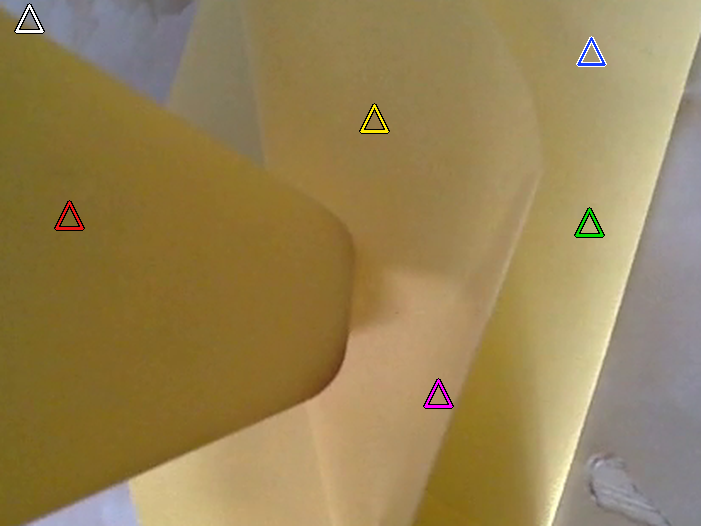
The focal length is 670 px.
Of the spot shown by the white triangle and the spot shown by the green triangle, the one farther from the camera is the spot shown by the white triangle.
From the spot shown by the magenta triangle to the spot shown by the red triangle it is 6.3 cm.
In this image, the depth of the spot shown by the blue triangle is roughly 8.3 cm.
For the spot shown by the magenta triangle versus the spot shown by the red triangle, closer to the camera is the spot shown by the red triangle.
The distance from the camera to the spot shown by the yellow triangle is 10.5 cm.
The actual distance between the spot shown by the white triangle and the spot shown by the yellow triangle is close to 13.6 cm.
